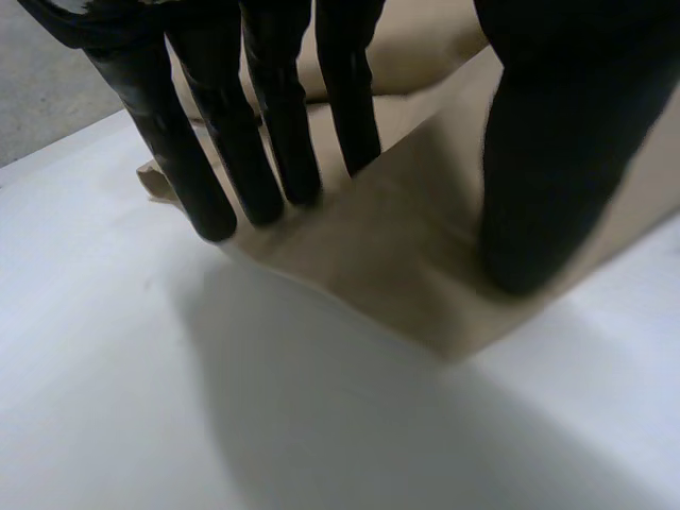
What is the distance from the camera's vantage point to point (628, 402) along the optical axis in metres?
0.167

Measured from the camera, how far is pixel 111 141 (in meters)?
0.500

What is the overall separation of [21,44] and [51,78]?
0.143ft

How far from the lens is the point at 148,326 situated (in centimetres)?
25.4

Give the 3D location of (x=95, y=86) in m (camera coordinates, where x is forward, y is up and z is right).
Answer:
(0.568, 0.237, -0.338)

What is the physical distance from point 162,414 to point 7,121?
0.534 meters

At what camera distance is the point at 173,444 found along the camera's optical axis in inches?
7.69

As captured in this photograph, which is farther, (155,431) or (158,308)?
(158,308)

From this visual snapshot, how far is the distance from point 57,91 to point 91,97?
39 mm

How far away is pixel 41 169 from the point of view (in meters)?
0.486

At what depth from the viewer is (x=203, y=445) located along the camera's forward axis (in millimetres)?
192

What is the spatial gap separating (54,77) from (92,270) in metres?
0.392

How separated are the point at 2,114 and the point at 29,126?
0.094 ft

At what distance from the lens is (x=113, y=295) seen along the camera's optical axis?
0.279 m

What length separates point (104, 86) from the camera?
574mm

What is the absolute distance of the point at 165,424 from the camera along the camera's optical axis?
20.3 cm

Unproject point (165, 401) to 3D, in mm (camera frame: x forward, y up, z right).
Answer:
(213, -73, -90)

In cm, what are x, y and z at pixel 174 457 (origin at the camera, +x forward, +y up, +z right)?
(19.1, -9.2, -7.7)
